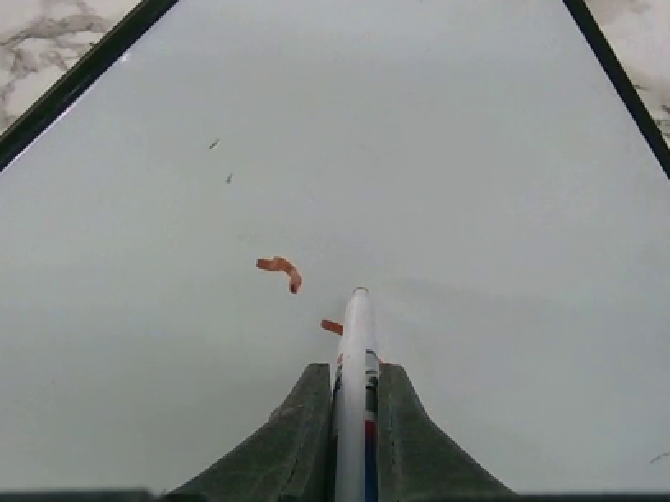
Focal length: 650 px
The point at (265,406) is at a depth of 0.21 metres.
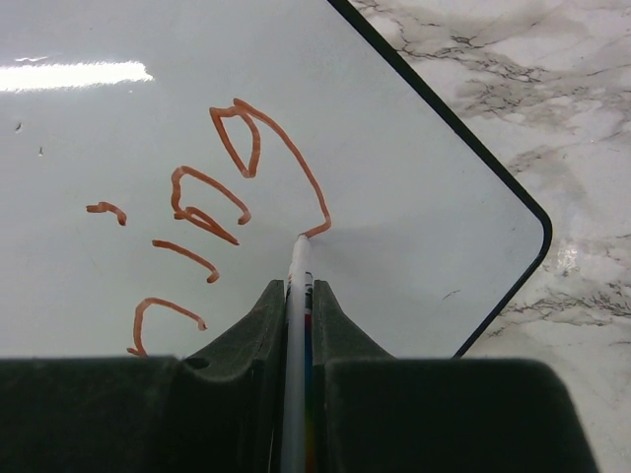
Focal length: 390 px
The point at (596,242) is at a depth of 0.25 metres.
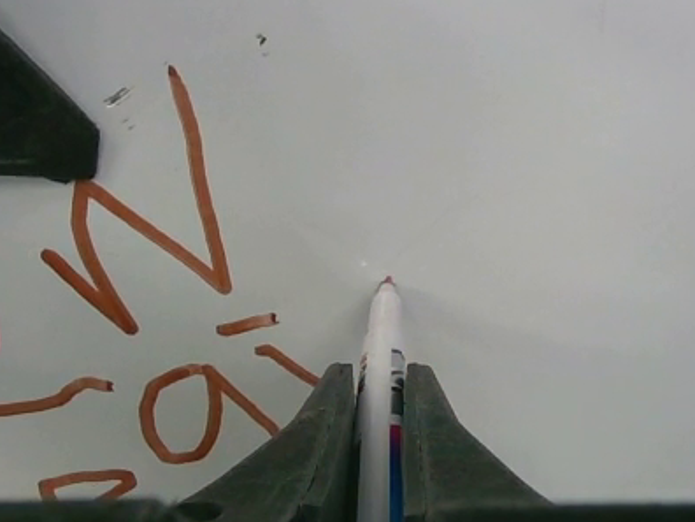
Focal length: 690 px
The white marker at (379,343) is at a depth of 0.15 metres.
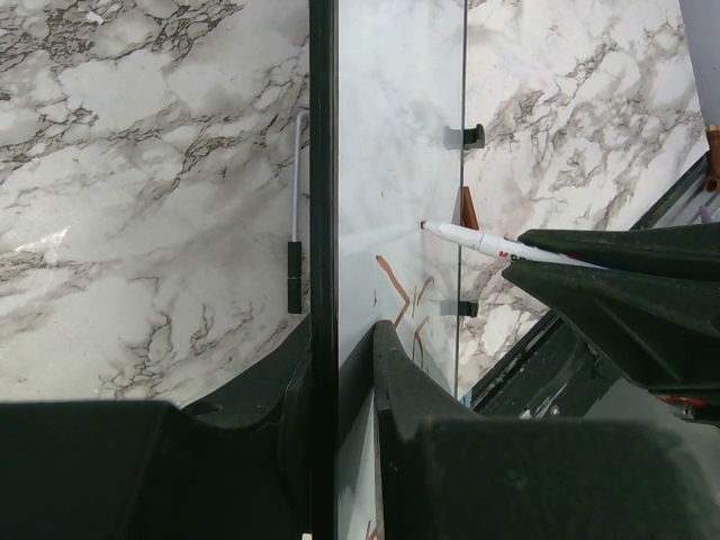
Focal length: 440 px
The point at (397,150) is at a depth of 0.17 metres.
